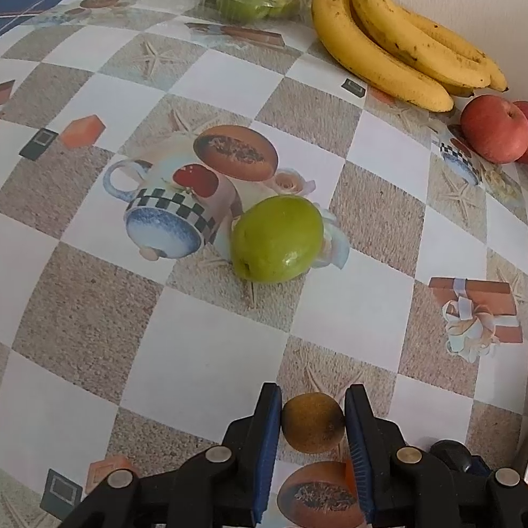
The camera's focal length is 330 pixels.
(1) Any idea how wide the green apple @ (x=278, y=237) is? Report lengths in m.
Solution: 0.043 m.
(2) Which is nearer to us in this shot, the brown kiwi @ (x=313, y=420) or the green apple @ (x=278, y=237)?
Solution: The brown kiwi.
